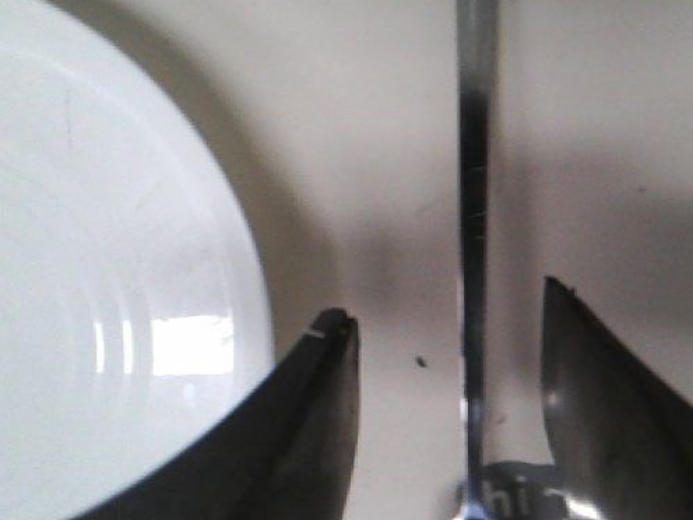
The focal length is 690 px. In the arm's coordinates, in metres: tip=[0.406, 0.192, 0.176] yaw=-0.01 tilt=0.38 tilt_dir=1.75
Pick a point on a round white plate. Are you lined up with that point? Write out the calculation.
Round white plate: at (133, 309)
Spot straight below the gripper: (473, 300)
Error right in the image ≈ -0.081 m
Error up in the image ≈ 0.000 m
Image right, in the arm's axes = (cos(yaw), sin(yaw)) = (cos(-0.01), sin(-0.01)) = (1.000, -0.010)
Image up, in the arm's axes = (-sin(yaw), cos(yaw)) = (0.010, 1.000)
Move = error right * image right + error up * image up = -0.081 * (1.000, -0.010) + 0.000 * (0.010, 1.000) = (-0.081, 0.001) m
Target = tip + move = (0.406, 0.192) + (-0.081, 0.001) = (0.325, 0.193) m
Length of the move = sqrt((-0.081)^2 + 0.001^2) = 0.081 m
Lined up (within 0.02 m)? 0.081 >= 0.02, so no
